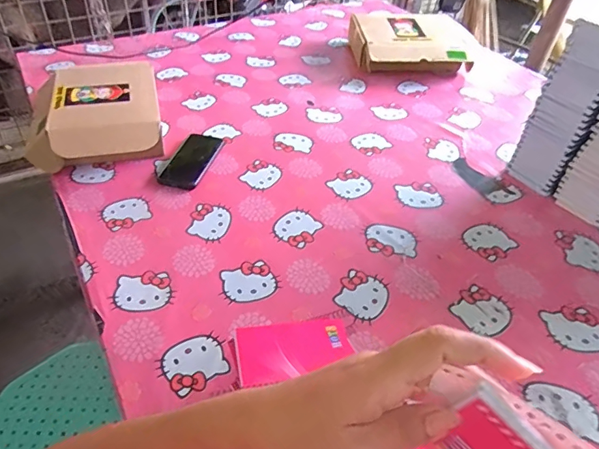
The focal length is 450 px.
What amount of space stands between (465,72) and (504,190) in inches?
18.58

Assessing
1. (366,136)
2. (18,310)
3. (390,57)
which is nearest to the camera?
(366,136)

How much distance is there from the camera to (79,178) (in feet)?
2.682

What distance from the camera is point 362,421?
0.708 feet

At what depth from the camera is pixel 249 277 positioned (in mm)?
675

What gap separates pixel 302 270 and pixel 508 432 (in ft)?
1.611

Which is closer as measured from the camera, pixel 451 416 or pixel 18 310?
pixel 451 416

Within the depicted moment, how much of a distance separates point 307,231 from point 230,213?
5.40 inches

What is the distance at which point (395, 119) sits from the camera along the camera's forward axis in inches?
41.26

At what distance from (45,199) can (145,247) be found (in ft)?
3.016

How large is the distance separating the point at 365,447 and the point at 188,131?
847mm

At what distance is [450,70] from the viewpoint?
1238 millimetres

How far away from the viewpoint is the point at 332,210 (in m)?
0.803

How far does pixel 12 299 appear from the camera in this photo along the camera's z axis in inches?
59.93

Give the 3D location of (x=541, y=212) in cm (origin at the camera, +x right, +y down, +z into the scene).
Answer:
(42.2, -2.0, 84.4)

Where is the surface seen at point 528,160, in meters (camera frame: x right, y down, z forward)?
(0.418, -0.116, 0.884)

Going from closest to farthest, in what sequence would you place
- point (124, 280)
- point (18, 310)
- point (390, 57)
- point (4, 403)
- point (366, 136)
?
point (124, 280) → point (4, 403) → point (366, 136) → point (390, 57) → point (18, 310)

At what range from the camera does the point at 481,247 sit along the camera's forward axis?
0.764m

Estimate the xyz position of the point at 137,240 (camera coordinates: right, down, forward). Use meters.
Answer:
(-0.263, 0.026, 0.712)

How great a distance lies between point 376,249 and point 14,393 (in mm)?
692

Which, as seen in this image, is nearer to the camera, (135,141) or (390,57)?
(135,141)

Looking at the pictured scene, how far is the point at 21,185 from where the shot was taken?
140.0 centimetres

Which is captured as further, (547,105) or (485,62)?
(485,62)
